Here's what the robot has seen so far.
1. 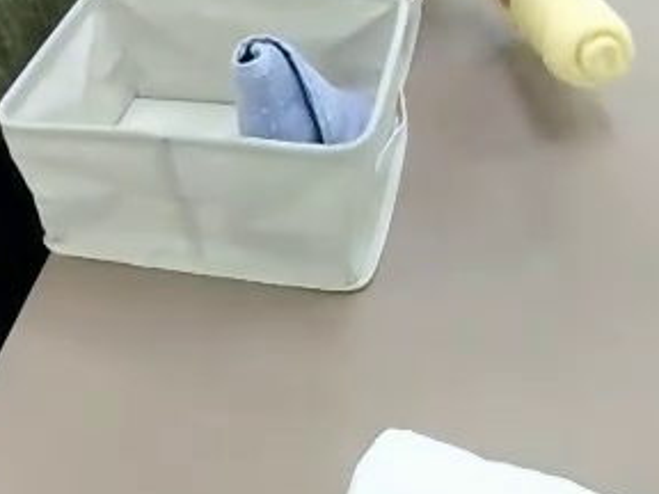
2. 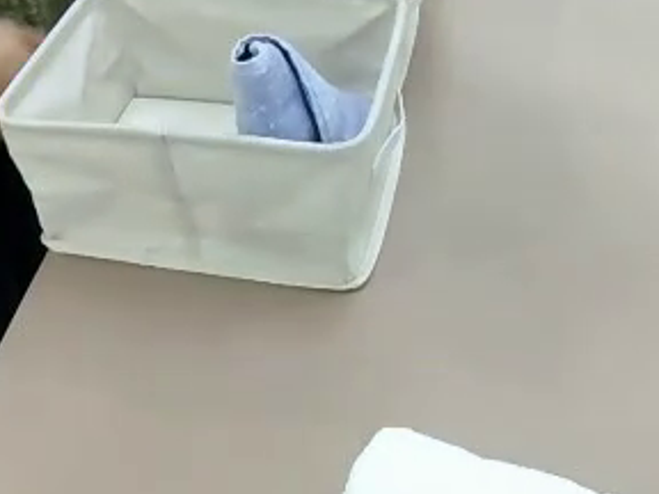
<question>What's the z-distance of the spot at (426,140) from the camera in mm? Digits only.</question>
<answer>751</answer>
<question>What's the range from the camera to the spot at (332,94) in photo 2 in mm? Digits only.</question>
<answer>602</answer>
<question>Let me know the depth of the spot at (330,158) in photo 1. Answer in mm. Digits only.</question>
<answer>534</answer>
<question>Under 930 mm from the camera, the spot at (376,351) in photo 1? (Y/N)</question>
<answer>Y.</answer>
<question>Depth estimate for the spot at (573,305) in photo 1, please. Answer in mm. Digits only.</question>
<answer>622</answer>
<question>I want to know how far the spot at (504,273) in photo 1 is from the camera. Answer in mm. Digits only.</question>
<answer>643</answer>
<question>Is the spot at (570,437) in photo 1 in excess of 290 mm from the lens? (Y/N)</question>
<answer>Y.</answer>
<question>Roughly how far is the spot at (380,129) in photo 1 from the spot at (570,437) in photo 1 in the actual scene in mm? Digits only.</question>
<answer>251</answer>
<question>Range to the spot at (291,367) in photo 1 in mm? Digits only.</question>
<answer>585</answer>
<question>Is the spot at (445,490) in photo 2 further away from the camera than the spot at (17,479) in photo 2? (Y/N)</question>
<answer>N.</answer>
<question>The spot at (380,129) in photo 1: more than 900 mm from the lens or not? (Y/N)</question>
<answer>N.</answer>
